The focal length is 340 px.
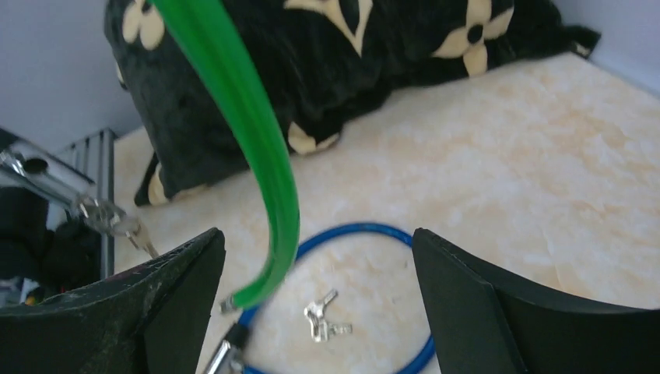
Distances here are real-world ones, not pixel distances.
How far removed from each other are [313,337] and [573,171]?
0.34 m

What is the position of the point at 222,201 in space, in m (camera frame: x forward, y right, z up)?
(0.472, -0.152, -0.017)

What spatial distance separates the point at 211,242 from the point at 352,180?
31.8cm

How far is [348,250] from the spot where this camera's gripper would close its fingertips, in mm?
238

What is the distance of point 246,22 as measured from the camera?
0.38 meters

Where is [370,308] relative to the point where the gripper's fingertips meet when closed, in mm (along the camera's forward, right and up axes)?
(189, 45, -100)

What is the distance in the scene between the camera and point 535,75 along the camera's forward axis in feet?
1.52

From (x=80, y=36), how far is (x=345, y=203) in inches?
20.36

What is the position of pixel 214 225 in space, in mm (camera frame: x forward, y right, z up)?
(451, -155, -49)

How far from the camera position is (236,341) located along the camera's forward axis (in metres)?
0.33

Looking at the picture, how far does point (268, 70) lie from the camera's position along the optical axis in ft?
1.31

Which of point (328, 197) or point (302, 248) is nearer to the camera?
point (302, 248)

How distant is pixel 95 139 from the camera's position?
0.64 meters

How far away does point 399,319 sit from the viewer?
32.6 cm

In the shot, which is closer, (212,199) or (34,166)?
(34,166)

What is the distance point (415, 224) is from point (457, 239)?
47 mm

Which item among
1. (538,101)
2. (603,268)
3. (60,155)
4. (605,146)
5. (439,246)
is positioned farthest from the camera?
(60,155)

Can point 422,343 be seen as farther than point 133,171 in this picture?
No

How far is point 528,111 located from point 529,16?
150 mm

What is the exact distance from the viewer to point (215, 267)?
135mm

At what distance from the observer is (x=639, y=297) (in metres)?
0.29

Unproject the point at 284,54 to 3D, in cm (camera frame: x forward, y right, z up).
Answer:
(39.6, -5.4, 15.9)

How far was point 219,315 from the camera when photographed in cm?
37.6

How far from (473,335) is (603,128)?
1.398ft

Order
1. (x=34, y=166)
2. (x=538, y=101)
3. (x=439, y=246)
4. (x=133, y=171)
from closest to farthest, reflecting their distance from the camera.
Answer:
(x=439, y=246)
(x=34, y=166)
(x=538, y=101)
(x=133, y=171)

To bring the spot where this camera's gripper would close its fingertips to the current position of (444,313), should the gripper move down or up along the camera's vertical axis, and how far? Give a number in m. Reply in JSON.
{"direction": "down", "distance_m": 0.021}

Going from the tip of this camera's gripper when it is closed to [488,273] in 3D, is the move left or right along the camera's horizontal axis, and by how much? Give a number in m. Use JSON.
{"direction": "right", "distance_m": 0.048}
